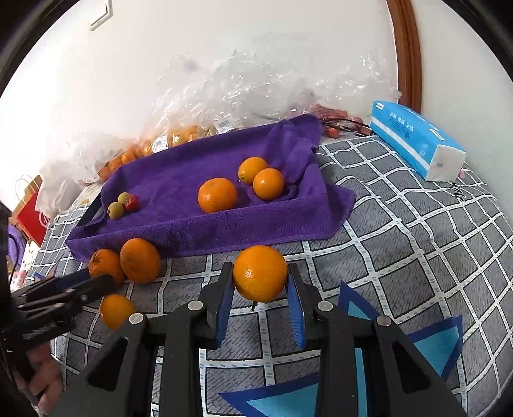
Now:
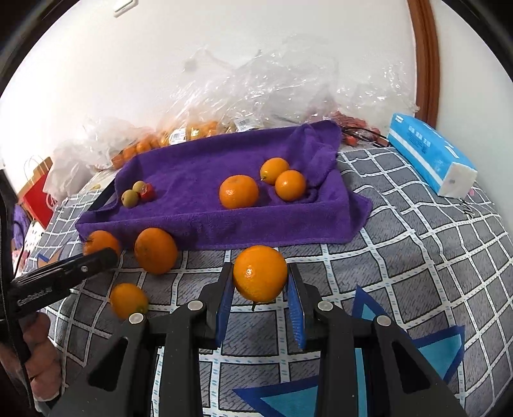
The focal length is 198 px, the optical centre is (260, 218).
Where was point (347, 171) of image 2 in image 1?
[328, 164]
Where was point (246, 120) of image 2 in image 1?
[225, 122]
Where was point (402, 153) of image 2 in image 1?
[386, 140]
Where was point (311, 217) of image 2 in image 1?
[288, 215]
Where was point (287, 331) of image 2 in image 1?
[270, 333]
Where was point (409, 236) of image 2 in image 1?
[395, 226]
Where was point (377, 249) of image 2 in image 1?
[362, 242]
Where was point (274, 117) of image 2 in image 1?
[253, 116]
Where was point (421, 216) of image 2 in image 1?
[408, 204]
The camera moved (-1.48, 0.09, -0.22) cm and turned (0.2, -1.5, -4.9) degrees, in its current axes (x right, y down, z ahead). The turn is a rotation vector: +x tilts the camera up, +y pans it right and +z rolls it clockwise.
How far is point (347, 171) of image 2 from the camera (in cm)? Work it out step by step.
In image 1: (328, 164)
Lens distortion: too large to triangulate
Depth by eye ≈ 23.3 cm
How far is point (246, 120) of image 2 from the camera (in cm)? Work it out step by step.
In image 1: (225, 122)
Lens distortion: too large to triangulate
Depth by eye ≈ 34.9 cm
